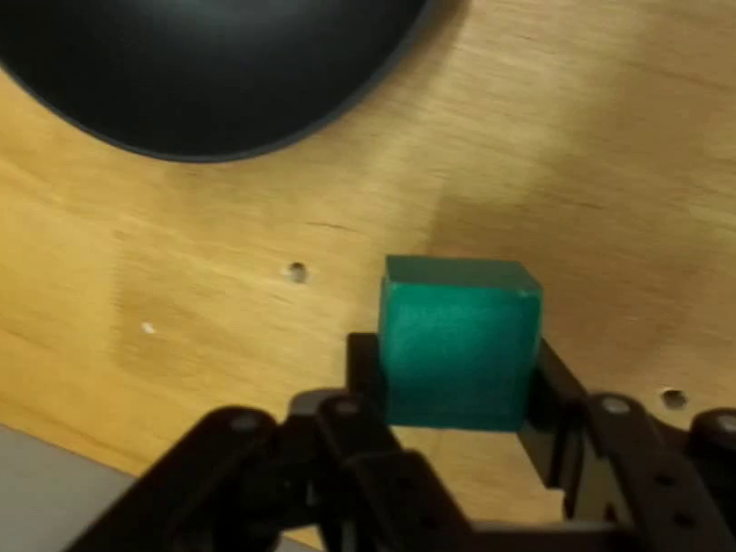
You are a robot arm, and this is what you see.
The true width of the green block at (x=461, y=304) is 3.5cm.
